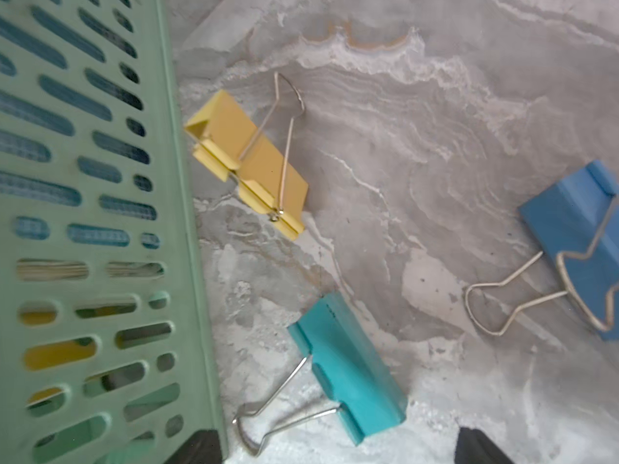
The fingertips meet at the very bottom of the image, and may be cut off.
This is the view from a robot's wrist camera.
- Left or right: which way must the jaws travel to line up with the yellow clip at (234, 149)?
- Left, as far as I can tell.
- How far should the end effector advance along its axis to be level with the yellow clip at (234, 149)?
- The yellow clip at (234, 149) is 50mm ahead.
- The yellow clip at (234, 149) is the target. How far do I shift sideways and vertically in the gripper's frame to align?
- It's 36mm left and 70mm up.
